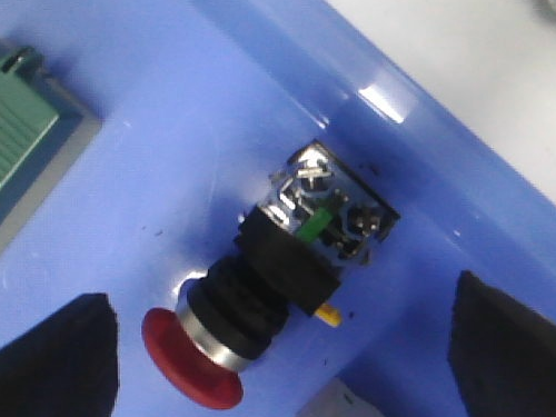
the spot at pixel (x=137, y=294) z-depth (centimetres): 19.8
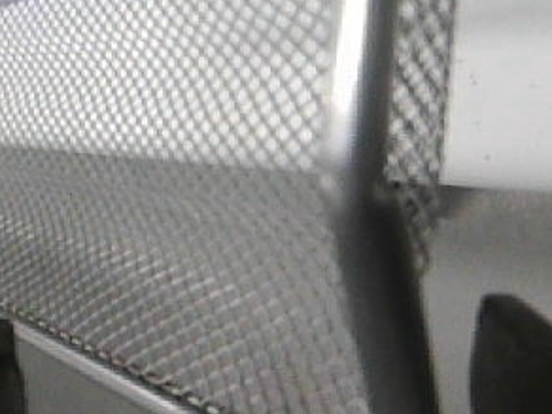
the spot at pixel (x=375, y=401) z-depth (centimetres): 9.2
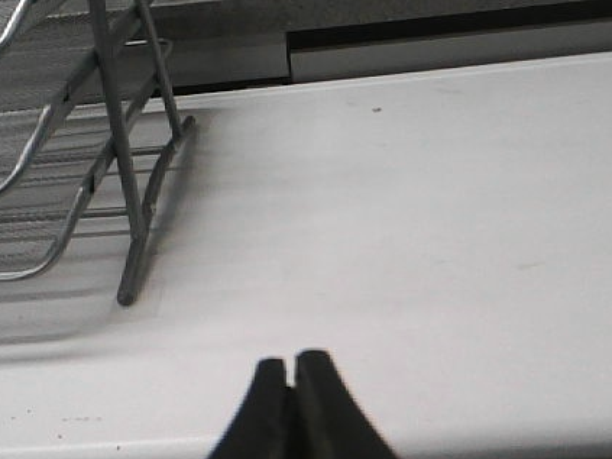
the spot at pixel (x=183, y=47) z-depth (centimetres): 71.5
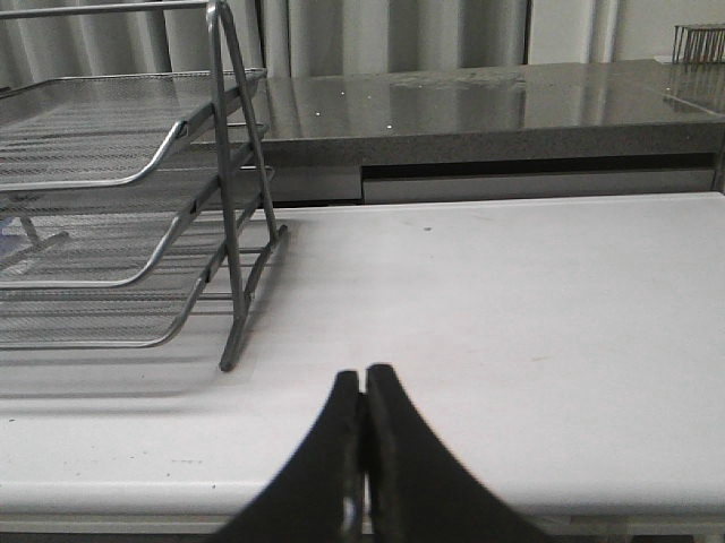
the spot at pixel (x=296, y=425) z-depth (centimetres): 38.3
